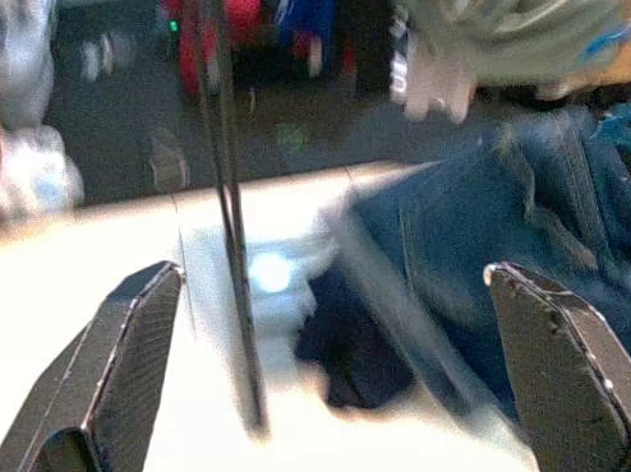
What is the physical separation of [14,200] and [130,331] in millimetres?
1303

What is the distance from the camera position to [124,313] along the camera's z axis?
0.281 ft

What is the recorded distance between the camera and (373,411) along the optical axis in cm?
97.3

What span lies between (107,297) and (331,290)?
2.904 ft

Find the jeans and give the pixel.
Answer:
(488, 216)

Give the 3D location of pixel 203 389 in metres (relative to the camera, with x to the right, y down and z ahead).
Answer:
(-0.212, 0.291, 0.989)

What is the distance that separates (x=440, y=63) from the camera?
0.792 meters

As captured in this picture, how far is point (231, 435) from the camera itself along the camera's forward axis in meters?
0.938

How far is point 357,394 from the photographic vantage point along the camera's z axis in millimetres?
968

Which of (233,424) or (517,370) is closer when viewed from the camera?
(517,370)

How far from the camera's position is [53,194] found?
4.082ft

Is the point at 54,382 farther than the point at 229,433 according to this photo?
No

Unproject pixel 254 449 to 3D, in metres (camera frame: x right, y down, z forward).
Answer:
(-0.107, 0.375, 0.922)

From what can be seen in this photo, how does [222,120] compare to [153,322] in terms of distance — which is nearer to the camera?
[153,322]

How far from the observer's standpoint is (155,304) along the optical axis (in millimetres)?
96

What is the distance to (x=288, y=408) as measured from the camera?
98.4 cm

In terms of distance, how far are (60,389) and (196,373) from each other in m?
0.982

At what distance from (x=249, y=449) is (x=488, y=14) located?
0.796 metres
